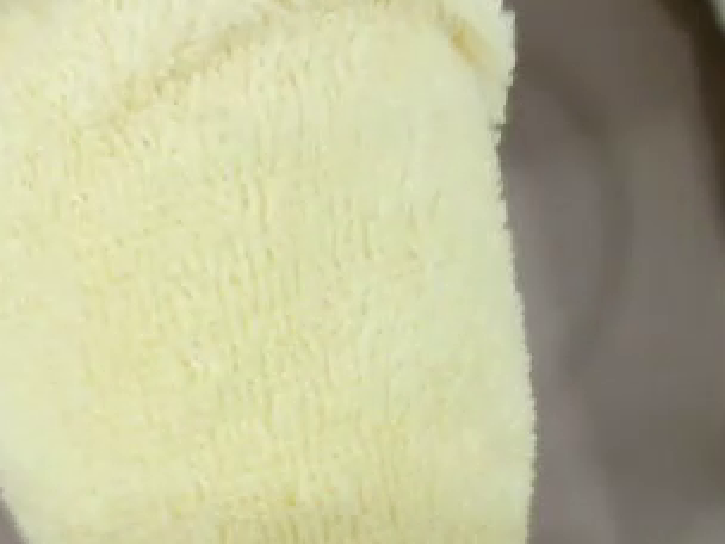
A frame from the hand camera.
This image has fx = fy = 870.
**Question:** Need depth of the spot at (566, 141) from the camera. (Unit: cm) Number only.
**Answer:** 18.5

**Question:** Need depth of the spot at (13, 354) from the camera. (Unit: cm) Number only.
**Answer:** 8.3

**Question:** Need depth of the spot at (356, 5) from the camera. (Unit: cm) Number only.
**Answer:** 8.3

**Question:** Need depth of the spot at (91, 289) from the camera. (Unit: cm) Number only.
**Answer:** 8.1

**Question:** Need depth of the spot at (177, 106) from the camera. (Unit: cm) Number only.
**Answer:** 7.9

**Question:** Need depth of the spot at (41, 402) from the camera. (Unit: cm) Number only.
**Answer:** 8.3

